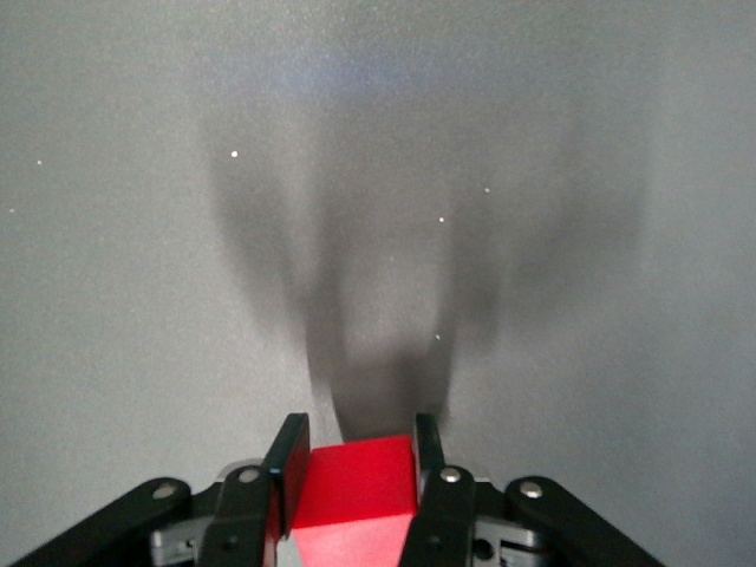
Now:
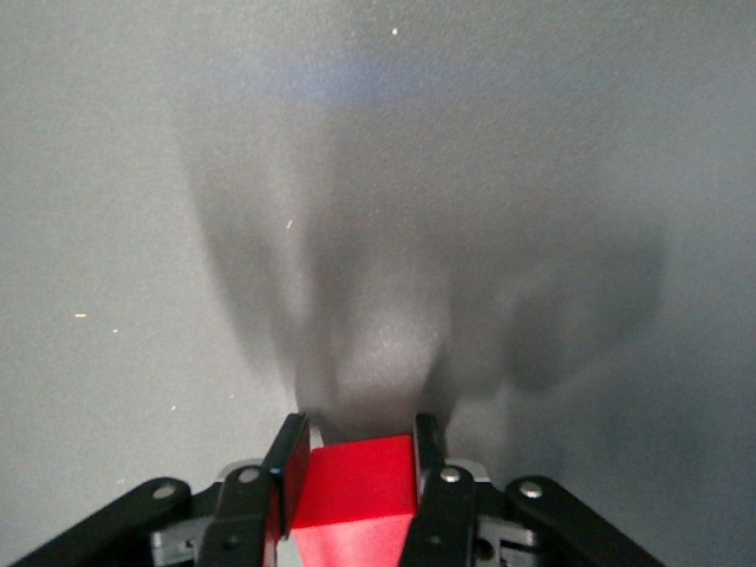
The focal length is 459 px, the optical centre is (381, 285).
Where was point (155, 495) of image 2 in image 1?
on the gripper
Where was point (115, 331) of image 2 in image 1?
hidden
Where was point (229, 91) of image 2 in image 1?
[310, 370]
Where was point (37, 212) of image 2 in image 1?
[148, 437]
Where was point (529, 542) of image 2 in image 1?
on the gripper
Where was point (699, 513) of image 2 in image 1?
out of view
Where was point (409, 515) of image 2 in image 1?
moved
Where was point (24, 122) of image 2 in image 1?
[148, 380]
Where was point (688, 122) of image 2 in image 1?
[637, 402]
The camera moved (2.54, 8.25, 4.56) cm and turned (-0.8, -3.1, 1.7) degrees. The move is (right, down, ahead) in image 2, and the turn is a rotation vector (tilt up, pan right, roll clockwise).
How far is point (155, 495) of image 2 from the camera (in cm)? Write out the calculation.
Match in image 1: it moves with the camera, so can't triangulate
Depth: about 10.7 cm
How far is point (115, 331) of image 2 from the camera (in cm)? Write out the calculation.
Match in image 1: hidden, so can't triangulate
Depth: about 15.0 cm
